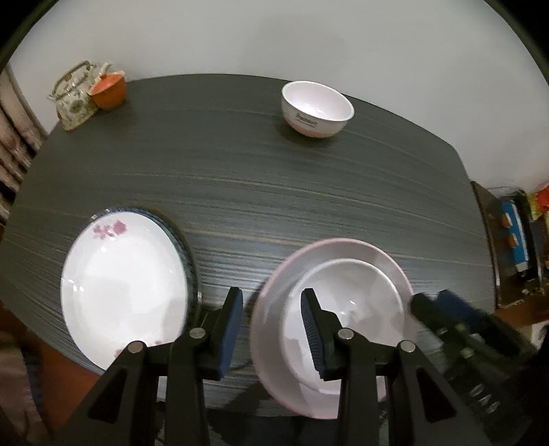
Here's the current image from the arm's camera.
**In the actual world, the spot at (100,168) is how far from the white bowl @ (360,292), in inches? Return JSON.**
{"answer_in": 14.8}

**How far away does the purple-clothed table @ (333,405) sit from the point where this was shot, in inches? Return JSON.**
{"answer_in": null}

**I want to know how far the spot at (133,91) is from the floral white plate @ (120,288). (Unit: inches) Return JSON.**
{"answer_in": 17.0}

